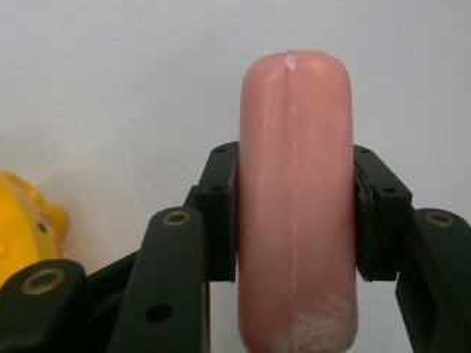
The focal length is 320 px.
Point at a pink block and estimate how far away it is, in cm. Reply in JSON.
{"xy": [298, 315], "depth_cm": 7.7}
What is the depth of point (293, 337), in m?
0.077
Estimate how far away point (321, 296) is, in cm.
7.8
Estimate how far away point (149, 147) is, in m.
0.216
